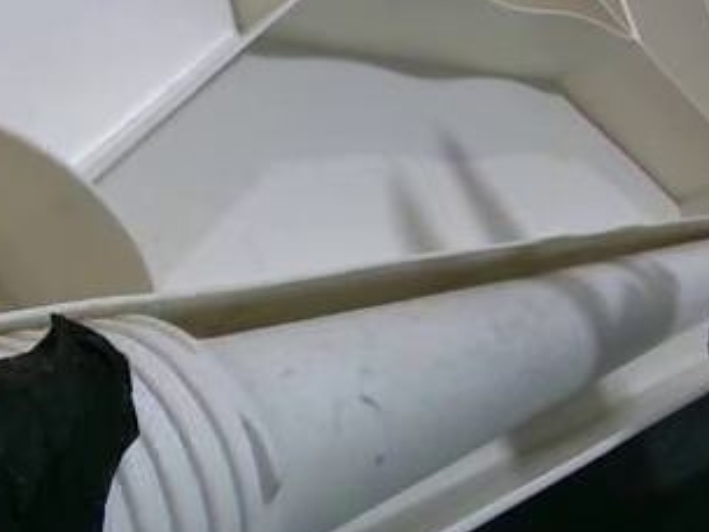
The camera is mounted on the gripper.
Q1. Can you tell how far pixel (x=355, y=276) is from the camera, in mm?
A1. Looks like 153 millimeters.

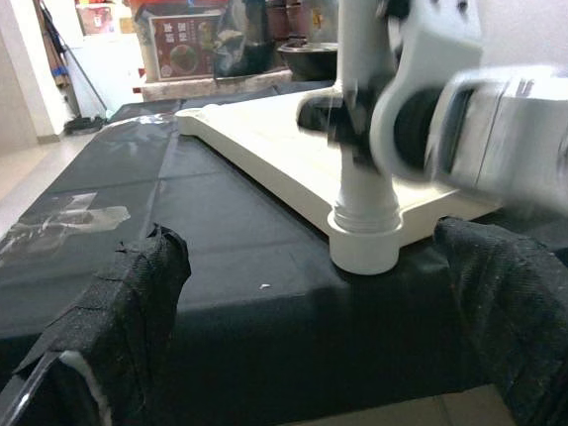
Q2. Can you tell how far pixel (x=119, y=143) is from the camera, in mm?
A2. Looks like 702 millimeters.

